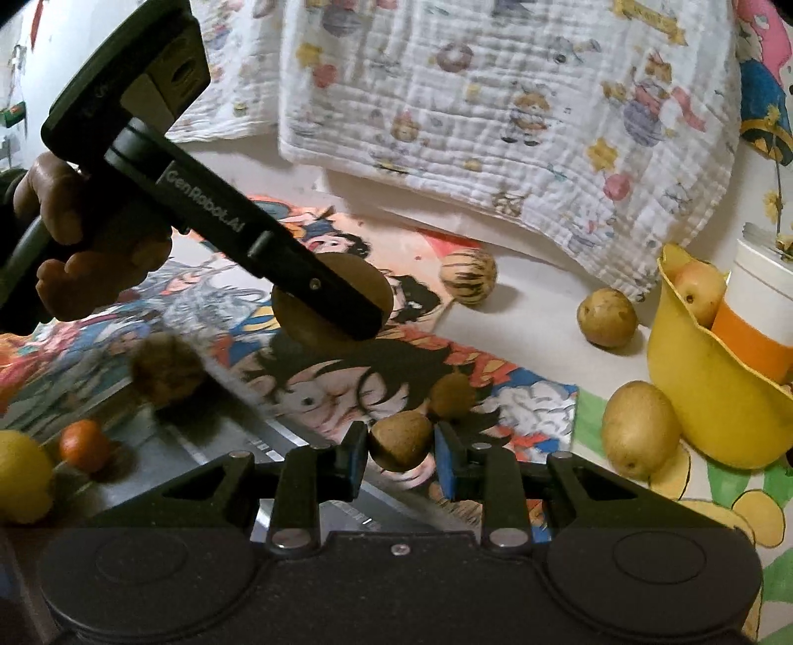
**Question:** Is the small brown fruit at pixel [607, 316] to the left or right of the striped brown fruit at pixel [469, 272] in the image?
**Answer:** right

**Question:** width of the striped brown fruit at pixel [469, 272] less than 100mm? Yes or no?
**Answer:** yes

